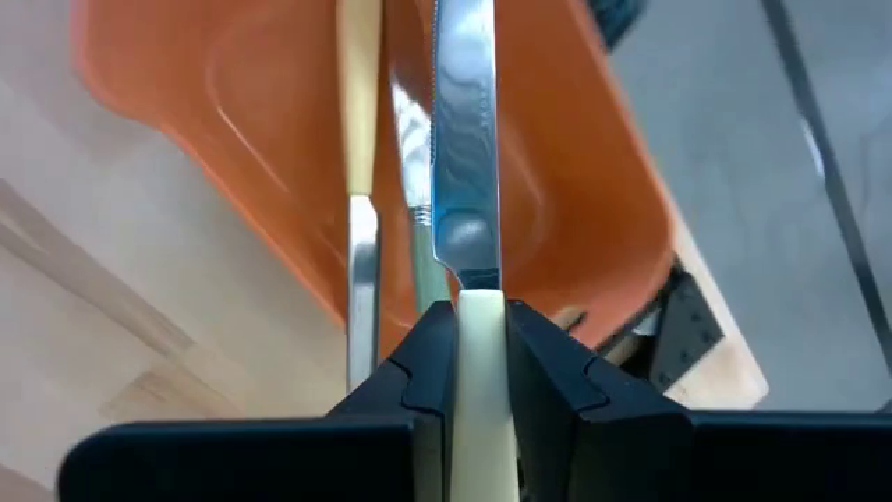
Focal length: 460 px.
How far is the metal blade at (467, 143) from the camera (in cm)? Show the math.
Actual span ≈ 1.4 cm
Edge pixels: (434, 145), (495, 143)
Apparent span = √((495 − 434)² + (145 − 143)²) = 61 px
Depth = focal length × actual span / apparent span = 460 × 1.4 / 61 = 10.6 cm
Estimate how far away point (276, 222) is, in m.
0.20
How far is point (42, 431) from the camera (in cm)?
21.0
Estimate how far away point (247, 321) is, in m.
0.23
